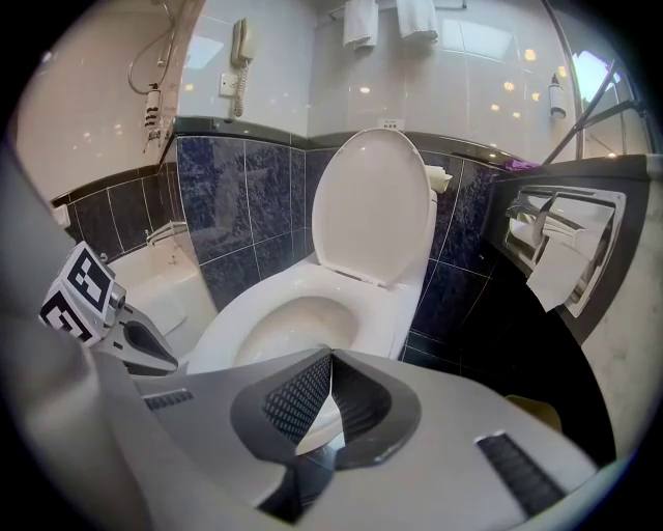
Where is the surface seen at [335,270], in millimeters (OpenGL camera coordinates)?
(6, -1, -483)

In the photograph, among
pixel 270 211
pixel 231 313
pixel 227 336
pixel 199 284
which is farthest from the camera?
pixel 270 211

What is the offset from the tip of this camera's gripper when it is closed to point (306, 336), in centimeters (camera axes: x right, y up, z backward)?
(-8.2, -16.7, -38.6)

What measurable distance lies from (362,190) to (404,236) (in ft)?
0.60

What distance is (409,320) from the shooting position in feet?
1.16

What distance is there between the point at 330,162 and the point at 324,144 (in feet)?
0.98

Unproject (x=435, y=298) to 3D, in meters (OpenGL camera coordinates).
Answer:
(0.472, -0.130, -0.643)

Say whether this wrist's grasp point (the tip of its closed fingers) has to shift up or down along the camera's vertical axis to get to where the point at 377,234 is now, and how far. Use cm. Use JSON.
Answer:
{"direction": "up", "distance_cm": 15.2}

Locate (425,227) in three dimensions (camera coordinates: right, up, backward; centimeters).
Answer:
(23.3, 10.7, -35.7)

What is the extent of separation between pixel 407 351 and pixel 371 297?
0.51 m

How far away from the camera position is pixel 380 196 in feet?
1.32

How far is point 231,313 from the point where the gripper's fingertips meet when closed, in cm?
30.5

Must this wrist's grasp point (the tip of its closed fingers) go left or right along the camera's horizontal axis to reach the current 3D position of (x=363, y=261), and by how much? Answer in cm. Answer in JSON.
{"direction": "right", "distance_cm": 9.6}

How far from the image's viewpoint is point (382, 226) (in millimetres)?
417

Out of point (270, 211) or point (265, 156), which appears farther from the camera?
point (270, 211)

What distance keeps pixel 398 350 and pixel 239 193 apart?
0.68 meters

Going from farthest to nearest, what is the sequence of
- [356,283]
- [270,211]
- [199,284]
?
[270,211] → [199,284] → [356,283]

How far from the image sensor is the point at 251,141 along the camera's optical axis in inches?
17.30

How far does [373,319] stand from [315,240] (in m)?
0.32

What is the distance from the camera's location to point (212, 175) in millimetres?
385

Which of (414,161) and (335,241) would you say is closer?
(414,161)

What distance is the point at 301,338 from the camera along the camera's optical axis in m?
0.48

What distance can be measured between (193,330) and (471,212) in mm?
1159

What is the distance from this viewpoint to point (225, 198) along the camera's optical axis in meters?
0.45

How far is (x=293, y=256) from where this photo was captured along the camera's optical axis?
871mm

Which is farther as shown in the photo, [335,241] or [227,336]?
[335,241]

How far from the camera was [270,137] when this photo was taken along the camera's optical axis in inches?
19.44
